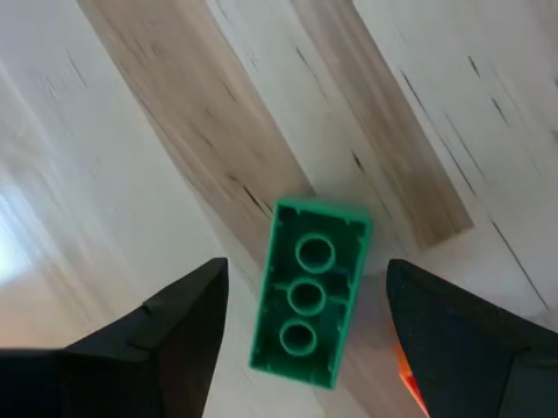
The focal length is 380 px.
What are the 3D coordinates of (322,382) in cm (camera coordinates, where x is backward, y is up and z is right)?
(-12.8, -5.9, 1.5)

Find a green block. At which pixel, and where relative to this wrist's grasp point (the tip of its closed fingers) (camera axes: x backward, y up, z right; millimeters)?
[306, 294], offset (-19, -9, -1)

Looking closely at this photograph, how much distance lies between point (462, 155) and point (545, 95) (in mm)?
31

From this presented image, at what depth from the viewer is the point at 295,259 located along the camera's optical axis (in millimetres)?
129

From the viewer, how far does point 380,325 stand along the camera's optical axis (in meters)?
0.15

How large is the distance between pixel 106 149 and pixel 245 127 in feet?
0.20

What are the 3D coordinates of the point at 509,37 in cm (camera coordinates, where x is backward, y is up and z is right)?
(-12.1, 5.6, 7.5)

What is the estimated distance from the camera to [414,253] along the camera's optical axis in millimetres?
140

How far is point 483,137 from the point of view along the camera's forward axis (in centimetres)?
12.8

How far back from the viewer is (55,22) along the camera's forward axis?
148mm

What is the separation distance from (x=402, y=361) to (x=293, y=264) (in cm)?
6.1

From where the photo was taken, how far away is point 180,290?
8.1 centimetres

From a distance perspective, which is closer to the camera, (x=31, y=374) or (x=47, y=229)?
(x=31, y=374)

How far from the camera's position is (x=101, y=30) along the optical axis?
0.14m

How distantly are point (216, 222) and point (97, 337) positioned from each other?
0.09m

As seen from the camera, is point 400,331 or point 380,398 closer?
point 400,331

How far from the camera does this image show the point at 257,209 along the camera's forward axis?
0.15m

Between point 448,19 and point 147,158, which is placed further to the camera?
point 147,158
